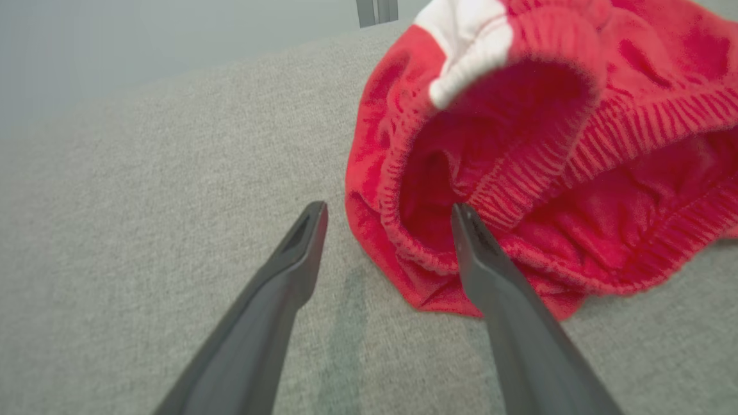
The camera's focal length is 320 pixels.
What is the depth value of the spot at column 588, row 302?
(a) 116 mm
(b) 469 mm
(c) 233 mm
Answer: (a) 116 mm
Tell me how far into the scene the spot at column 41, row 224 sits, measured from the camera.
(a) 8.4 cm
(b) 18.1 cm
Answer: (b) 18.1 cm
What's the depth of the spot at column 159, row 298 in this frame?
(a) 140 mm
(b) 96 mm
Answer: (a) 140 mm
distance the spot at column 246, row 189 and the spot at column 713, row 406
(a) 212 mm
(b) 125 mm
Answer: (a) 212 mm
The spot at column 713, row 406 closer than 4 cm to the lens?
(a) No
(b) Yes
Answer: (a) No
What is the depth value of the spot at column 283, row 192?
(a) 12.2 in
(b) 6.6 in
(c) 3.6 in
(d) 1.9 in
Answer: (b) 6.6 in
